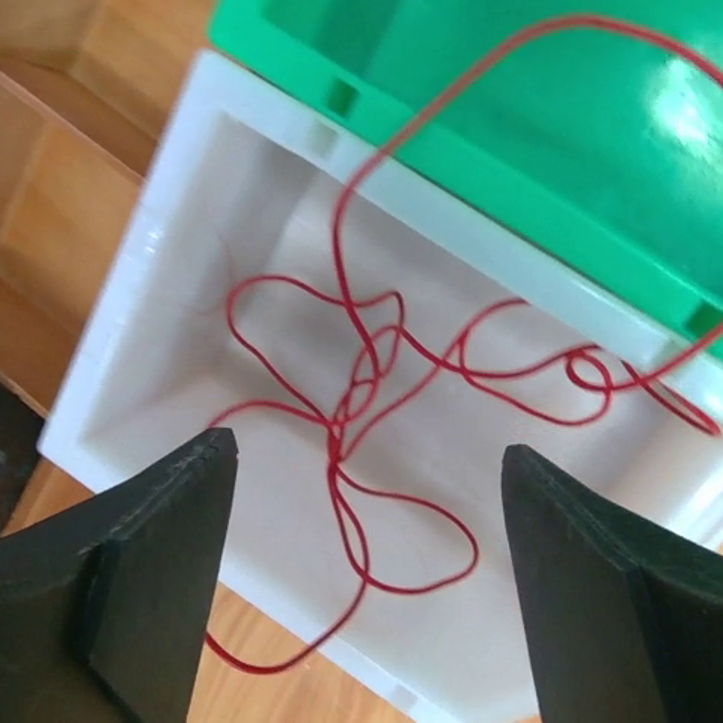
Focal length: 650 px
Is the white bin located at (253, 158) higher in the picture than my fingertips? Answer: yes
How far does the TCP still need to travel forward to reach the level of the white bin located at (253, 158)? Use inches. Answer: 2.8in
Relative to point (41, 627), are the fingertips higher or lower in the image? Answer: higher
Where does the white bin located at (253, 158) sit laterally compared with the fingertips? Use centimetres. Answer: 3.1cm to the left
